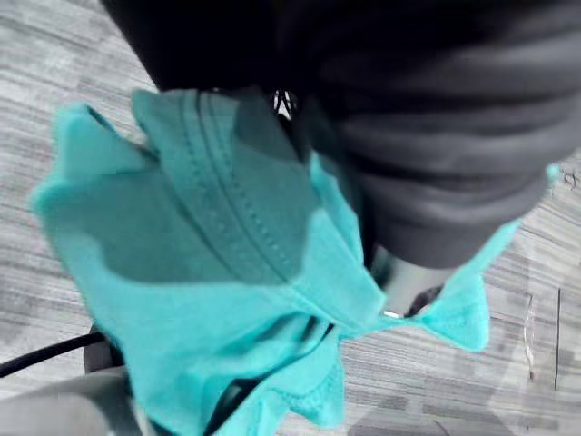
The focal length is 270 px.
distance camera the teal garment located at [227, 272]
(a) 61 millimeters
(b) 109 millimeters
a
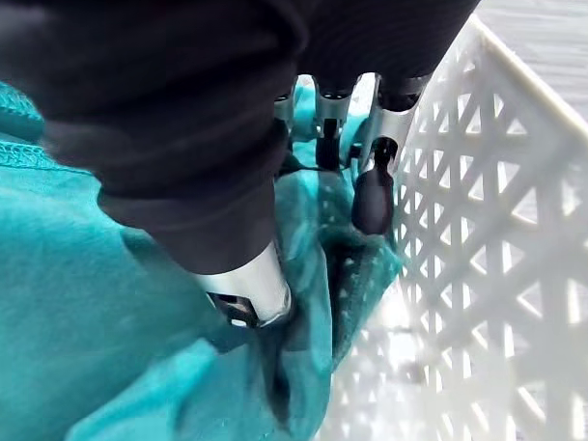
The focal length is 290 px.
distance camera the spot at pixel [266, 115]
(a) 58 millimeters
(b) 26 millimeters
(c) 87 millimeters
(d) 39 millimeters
a
